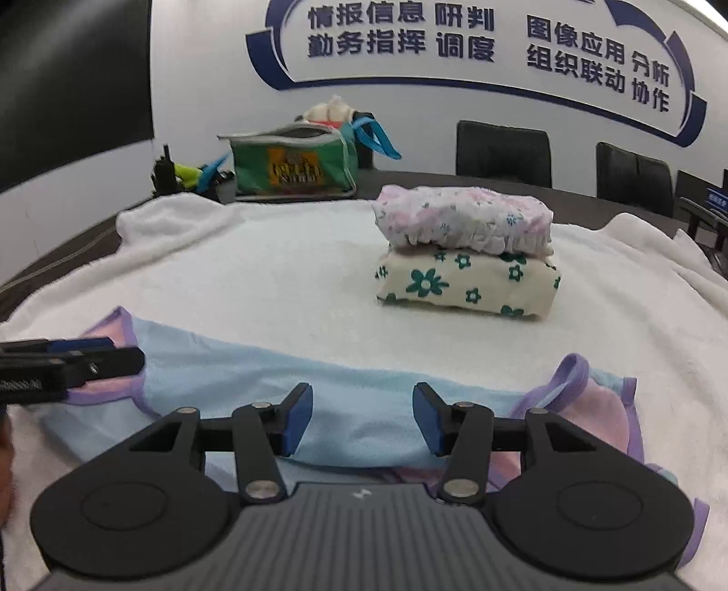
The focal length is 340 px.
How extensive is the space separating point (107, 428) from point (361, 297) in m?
0.26

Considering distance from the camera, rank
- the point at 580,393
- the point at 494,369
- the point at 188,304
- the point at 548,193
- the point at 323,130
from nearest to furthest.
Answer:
the point at 580,393, the point at 494,369, the point at 188,304, the point at 323,130, the point at 548,193

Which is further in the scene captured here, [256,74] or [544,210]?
[256,74]

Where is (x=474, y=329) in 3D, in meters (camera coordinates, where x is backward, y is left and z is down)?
(-0.286, -0.097, 0.019)

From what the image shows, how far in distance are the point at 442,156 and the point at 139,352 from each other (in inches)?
100.32

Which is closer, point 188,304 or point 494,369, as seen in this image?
point 494,369

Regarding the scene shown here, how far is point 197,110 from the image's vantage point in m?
2.31

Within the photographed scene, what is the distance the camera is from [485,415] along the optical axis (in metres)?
0.09

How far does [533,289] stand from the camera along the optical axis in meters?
0.28

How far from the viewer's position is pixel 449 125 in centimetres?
219.4

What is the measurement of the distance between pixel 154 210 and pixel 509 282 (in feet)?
1.78

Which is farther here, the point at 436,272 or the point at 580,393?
the point at 436,272

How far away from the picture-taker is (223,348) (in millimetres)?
259

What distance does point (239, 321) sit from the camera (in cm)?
30.0

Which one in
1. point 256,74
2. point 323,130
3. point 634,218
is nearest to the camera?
point 634,218

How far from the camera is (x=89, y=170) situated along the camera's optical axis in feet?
4.94

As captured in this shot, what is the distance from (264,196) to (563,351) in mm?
662

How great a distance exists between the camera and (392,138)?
231.6 centimetres

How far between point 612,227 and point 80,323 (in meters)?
0.85

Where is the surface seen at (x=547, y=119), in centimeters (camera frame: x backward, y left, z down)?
(-199.5, -138.4, -141.9)

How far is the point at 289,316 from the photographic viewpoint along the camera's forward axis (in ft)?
1.01

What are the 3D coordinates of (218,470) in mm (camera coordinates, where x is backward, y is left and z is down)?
(-148, 74, 83)

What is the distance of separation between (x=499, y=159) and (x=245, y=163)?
4.013 feet
